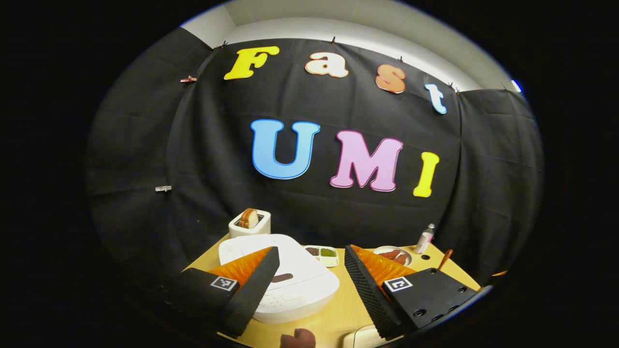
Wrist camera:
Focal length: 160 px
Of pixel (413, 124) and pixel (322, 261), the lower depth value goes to pixel (322, 261).
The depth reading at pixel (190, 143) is 26.1 in.
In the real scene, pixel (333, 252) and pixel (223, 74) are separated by 50.4 in, point to point.
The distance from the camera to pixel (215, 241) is 29.4 in.
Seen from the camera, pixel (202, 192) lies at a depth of 28.0 in.
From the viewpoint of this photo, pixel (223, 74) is 24.3 in away.
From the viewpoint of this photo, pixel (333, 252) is 25.8 in away.
